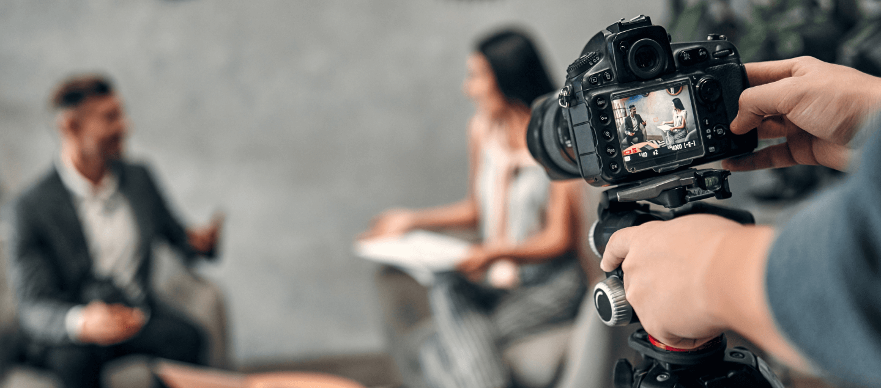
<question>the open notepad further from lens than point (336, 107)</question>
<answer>no</answer>
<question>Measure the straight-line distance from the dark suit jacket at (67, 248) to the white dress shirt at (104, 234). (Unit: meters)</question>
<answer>0.09 meters</answer>
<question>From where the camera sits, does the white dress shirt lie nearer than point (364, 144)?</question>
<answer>yes</answer>
